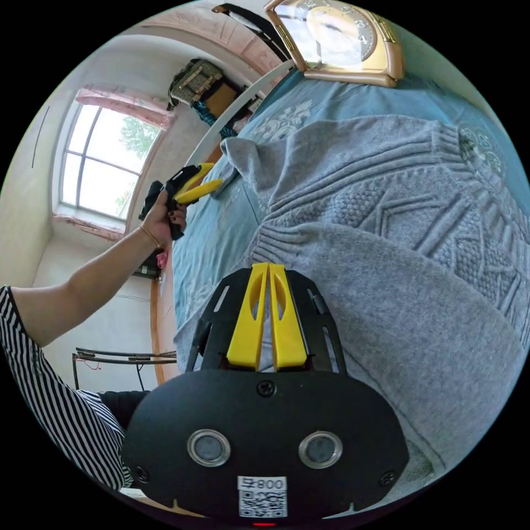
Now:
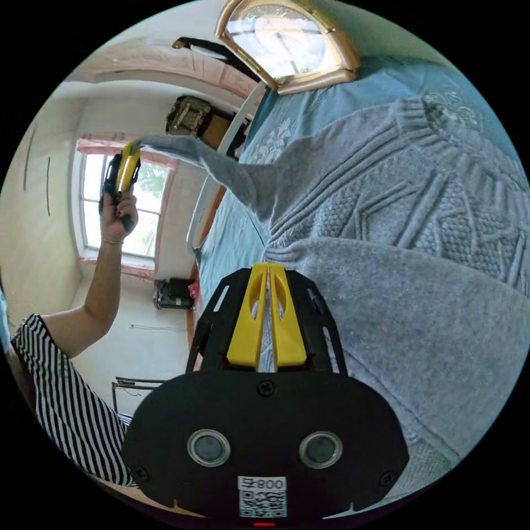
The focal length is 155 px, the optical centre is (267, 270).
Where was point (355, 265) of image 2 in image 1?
[374, 262]
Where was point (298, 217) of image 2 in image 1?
[309, 197]
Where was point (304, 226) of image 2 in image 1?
[315, 208]
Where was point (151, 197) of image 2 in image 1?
[134, 157]
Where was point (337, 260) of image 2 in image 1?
[354, 254]
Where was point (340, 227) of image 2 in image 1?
[359, 218]
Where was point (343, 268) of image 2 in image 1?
[359, 263]
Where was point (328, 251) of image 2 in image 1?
[346, 241]
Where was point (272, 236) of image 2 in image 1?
[273, 212]
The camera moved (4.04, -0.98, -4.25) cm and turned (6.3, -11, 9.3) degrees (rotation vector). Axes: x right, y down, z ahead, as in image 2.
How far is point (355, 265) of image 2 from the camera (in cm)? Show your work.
Match in image 1: (374, 262)
Lens distortion: too large to triangulate
Depth: about 17.9 cm
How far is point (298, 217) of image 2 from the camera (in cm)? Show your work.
Match in image 1: (309, 197)
Lens distortion: too large to triangulate
Depth: about 28.5 cm
